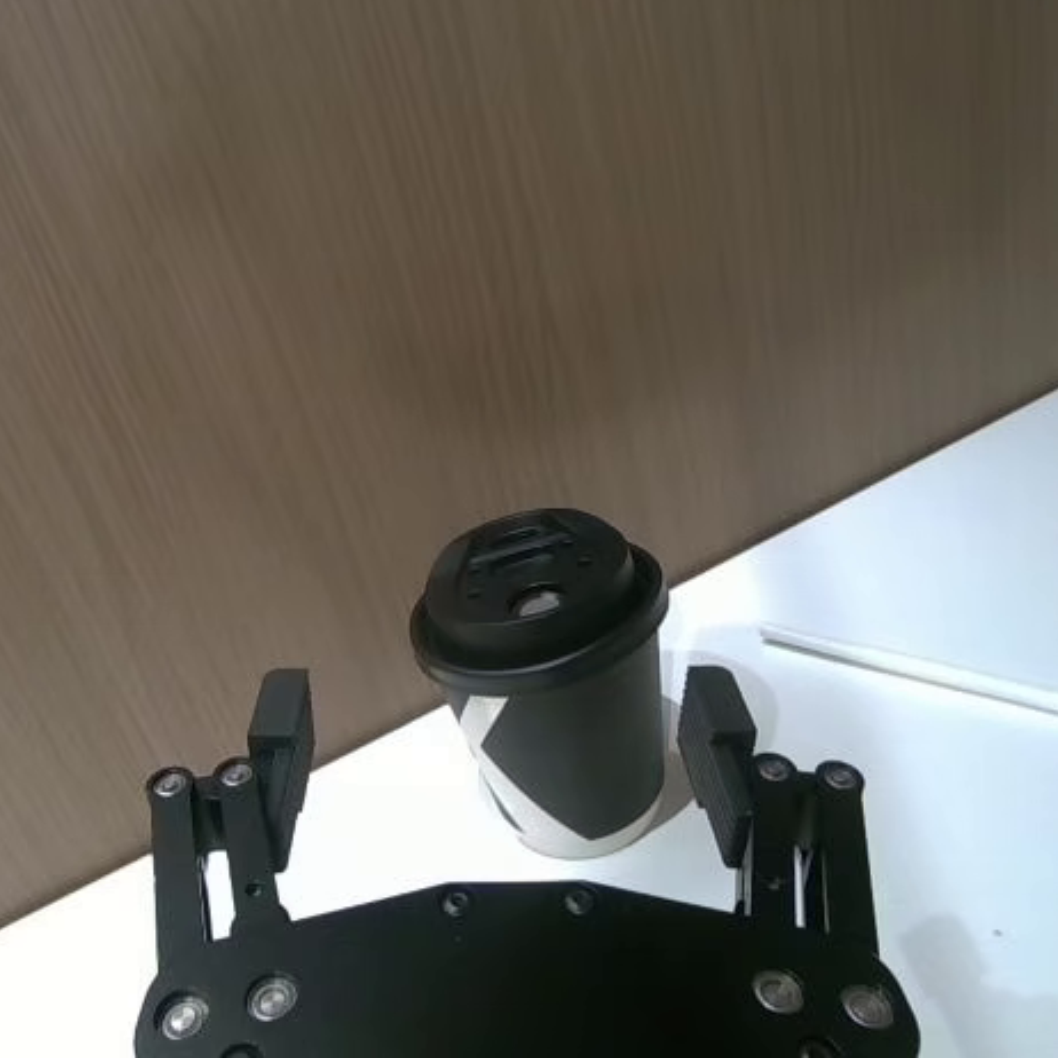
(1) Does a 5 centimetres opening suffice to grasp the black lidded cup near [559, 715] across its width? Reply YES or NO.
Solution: NO
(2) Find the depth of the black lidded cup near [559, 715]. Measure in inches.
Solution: Estimated at 11 inches.
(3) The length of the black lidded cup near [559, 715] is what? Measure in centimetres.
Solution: Around 12 centimetres long.
